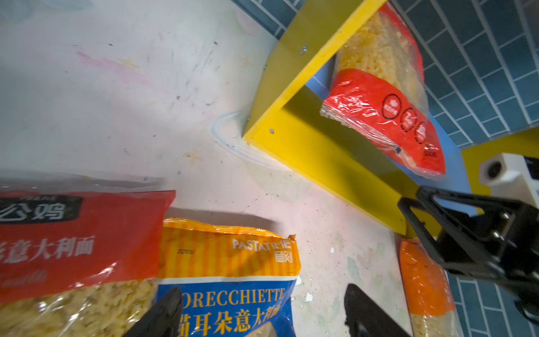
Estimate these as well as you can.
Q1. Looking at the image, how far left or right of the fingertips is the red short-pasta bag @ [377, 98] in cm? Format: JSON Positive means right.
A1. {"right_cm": 11.1}

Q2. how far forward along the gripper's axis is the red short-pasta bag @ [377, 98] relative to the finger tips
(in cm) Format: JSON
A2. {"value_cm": 13.1}

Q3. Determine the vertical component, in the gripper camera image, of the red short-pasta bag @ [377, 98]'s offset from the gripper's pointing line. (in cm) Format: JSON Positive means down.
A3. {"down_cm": -7.4}

